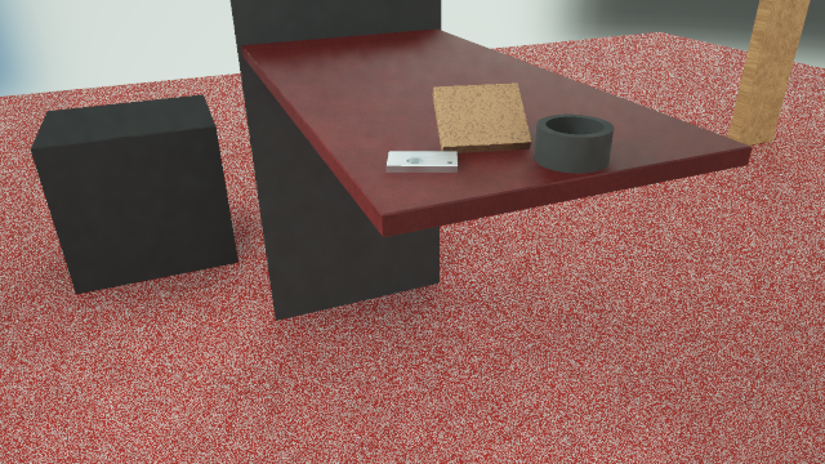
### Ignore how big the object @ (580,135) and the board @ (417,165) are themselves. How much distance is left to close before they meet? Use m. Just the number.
0.105

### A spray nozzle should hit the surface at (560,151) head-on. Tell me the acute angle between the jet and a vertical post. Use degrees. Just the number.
90

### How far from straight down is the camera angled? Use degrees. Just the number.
62

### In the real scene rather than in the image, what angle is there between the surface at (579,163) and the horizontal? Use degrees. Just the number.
90

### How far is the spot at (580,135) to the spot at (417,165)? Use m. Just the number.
0.210

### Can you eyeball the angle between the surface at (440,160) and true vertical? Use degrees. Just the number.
88

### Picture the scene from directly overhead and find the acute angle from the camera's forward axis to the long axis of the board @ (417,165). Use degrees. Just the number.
87

